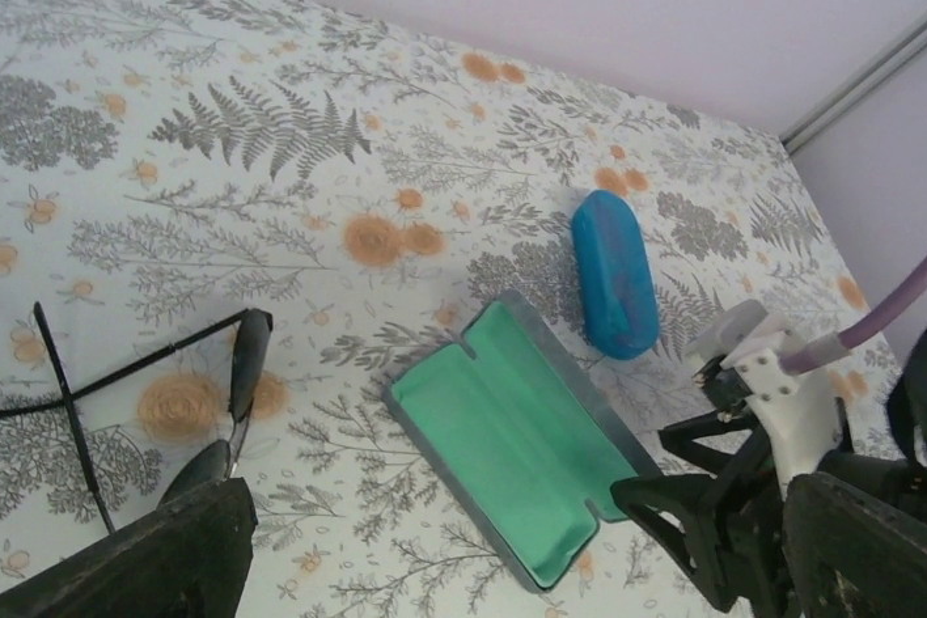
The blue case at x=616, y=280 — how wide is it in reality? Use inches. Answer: The blue case at x=616, y=280 measures 2.4 inches across.
